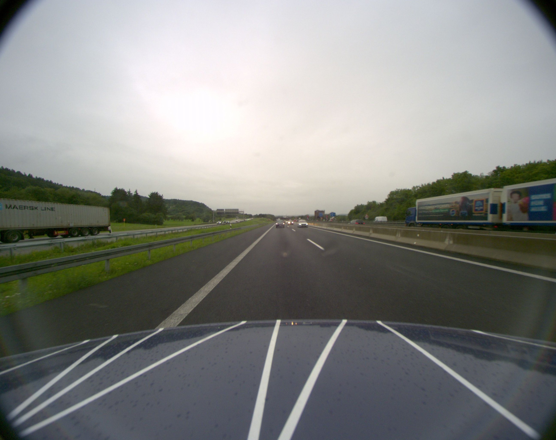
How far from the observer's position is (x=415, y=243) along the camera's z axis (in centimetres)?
1016

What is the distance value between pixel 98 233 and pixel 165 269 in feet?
85.8

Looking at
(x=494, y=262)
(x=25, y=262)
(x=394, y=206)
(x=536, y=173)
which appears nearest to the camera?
(x=494, y=262)

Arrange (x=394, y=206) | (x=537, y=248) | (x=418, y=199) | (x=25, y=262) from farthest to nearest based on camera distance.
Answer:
(x=394, y=206) > (x=418, y=199) > (x=25, y=262) > (x=537, y=248)

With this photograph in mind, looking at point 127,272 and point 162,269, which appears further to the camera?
point 162,269

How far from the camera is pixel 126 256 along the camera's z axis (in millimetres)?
6895

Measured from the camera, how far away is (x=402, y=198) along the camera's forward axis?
75.9 metres

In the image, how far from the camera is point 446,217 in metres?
18.4

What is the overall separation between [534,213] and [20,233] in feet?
128

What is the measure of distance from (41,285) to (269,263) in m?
6.42

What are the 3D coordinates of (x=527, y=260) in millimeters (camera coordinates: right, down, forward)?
(7091, 1102, 5573)

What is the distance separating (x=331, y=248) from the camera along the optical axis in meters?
11.0

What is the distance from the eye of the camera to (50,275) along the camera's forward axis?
4.56 metres

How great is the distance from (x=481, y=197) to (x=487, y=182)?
4179 centimetres

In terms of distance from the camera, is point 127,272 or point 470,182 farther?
point 470,182

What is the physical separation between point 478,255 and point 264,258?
26.0ft

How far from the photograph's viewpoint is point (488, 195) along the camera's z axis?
14.8 m

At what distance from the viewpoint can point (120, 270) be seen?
255 inches

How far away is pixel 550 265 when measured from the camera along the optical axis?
16.8ft

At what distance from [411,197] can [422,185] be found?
681cm

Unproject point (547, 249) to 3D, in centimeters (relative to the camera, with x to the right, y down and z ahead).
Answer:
(715, 72, 520)

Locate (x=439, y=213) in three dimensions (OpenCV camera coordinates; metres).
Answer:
(15.84, -0.83, 19.31)

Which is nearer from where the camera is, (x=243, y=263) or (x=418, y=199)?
(x=243, y=263)
